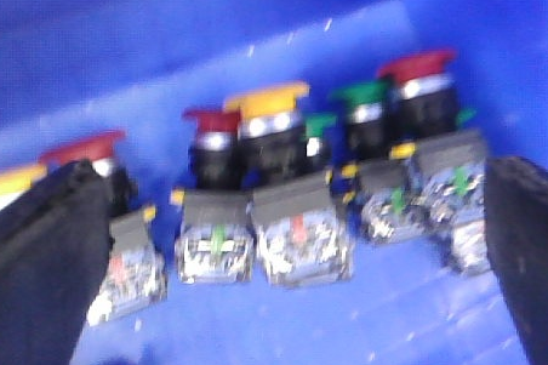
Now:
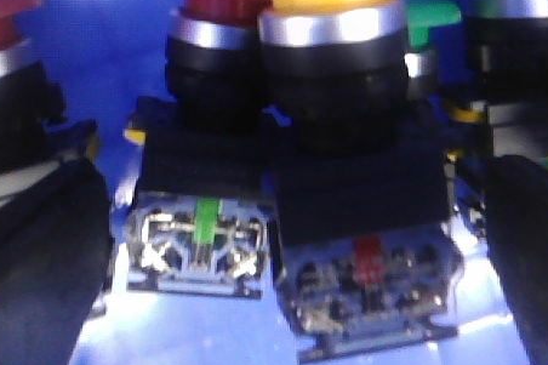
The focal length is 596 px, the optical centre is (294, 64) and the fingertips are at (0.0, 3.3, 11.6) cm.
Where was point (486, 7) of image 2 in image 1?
[349, 118]
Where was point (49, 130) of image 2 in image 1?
[131, 202]
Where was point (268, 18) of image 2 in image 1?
[241, 125]
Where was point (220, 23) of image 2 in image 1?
[217, 134]
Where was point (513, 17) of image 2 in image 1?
[362, 121]
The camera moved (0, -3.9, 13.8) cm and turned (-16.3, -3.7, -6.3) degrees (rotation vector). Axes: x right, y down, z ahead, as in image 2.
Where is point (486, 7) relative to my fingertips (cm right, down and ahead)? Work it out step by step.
In image 1: (349, 118)
Lens distortion: small
Corrected for the turn = (349, 118) rotated by (16.3, 3.7, 6.3) degrees = (392, -45)
Parallax in x = 392 - 486 = -94 px
Pixels from centre = 392 - 294 = 98 px
Depth = (focal length * move right - pixels from centre * move ahead) / parallax = (596 * 0 - 98 * 13.8) / (-94) = (0 - 1352.4) / (-94) = -1352.4 / (-94) = 14.4 cm
Right of the camera = (x - centre x) * depth / focal length = (486 - 294) * 14.4 / 596 = 4.6 cm
Down from the camera = (y - centre y) * depth / focal length = (7 - 64) * 14.4 / 596 = -1.4 cm
From the fingertips = (right, down, depth) - fingertips = (4.6, -1.4, 14.4) - (0.0, 3.3, 11.6) = (4.6, -4.7, 2.8) cm
Is that point where the fingertips would close? no
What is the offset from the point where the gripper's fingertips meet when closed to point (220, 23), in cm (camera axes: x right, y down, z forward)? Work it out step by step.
In image 1: (217, 134)
Lens distortion: small
Corrected for the turn = (217, 134) rotated by (16.3, 3.7, 6.3) degrees = (258, -43)
Parallax in y = -43 - 23 = -66 px
Pixels from centre = -43 - 64 = -107 px
Depth = (focal length * move down - pixels from centre * move ahead) / parallax = (596 * (-3.9) - (-107) * 13.8) / (-66) = (-2324.4 - (-1476.6)) / (-66) = -847.8 / (-66) = 12.8 cm
Right of the camera = (x - centre x) * depth / focal length = (220 - 294) * 12.8 / 596 = -1.6 cm
Down from the camera = (y - centre y) * depth / focal length = (23 - 64) * 12.8 / 596 = -0.9 cm
From the fingertips = (right, down, depth) - fingertips = (-1.6, -0.9, 12.8) - (0.0, 3.3, 11.6) = (-1.6, -4.2, 1.2) cm
Is that point where the fingertips would close? no
